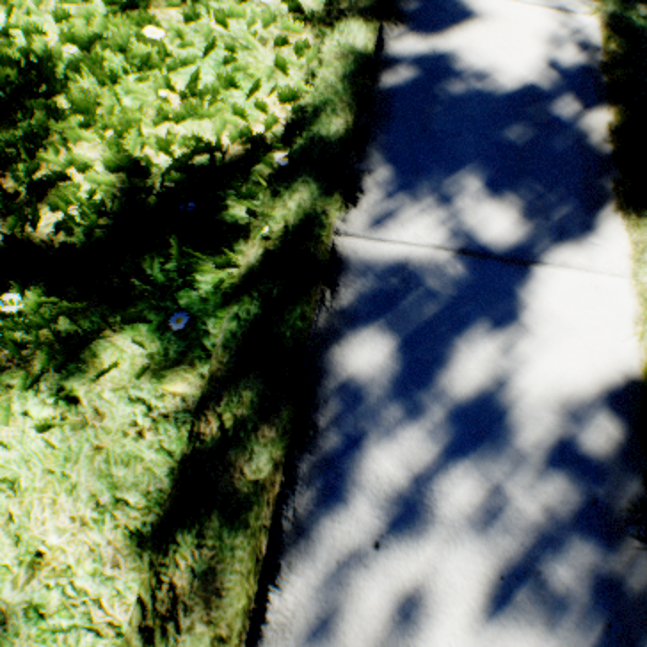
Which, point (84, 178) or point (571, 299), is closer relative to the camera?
point (571, 299)

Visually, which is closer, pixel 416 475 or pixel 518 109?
pixel 416 475

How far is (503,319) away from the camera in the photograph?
2.01 m

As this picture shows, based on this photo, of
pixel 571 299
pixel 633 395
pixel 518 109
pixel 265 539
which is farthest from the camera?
pixel 518 109

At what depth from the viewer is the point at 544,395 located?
6.15 feet

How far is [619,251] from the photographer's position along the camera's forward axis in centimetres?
215

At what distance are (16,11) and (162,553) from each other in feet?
8.63

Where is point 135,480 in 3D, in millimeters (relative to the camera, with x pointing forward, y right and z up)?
(1883, -546, -466)

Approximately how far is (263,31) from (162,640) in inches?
103

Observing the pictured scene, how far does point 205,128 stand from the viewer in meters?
2.56

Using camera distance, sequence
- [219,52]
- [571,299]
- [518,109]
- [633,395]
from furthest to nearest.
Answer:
1. [219,52]
2. [518,109]
3. [571,299]
4. [633,395]

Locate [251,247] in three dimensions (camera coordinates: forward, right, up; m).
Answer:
(2.26, -0.26, 0.30)

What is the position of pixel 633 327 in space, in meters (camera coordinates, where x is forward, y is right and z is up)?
(1.99, 1.17, -0.02)

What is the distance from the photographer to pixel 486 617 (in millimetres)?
1592

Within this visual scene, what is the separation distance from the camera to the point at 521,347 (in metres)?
1.96

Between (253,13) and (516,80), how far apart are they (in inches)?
55.2

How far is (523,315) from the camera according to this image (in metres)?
2.02

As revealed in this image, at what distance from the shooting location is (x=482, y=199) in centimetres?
226

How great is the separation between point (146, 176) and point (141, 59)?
2.16 feet

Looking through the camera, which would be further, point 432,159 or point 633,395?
point 432,159

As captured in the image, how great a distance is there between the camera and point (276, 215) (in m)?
2.27

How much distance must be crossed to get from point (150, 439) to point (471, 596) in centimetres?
108

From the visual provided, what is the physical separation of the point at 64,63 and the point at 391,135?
1540 mm
